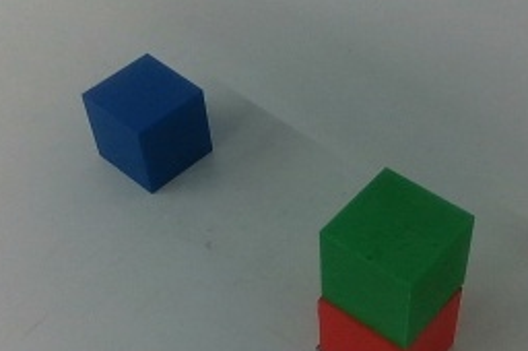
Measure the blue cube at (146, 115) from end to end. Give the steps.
Actual size ≈ 6.9 cm
Edges: (118, 71), (181, 170)
Size in pixels = √((181 − 118)² + (170 − 71)²) = 117 px
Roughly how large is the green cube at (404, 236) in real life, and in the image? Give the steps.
Actual size ≈ 6.8 cm
Edges: (353, 317), (432, 193)
Size in pixels = √((432 − 353)² + (317 − 193)²) = 147 px
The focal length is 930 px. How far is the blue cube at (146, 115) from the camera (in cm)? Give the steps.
Depth = focal length × actual size / size in pixels = 930 × 6.9 / 117 = 54.8 cm
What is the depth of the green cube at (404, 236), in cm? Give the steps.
Depth = focal length × actual size / size in pixels = 930 × 6.8 / 147 = 43.0 cm
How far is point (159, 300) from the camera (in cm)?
50.9
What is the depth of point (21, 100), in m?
0.614
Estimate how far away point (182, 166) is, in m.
0.570
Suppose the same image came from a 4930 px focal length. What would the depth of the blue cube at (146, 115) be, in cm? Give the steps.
Depth = focal length × actual size / size in pixels = 4930 × 6.9 / 117 = 290.7 cm
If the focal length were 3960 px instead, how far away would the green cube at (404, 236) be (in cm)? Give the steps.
Depth = focal length × actual size / size in pixels = 3960 × 6.8 / 147 = 183.2 cm
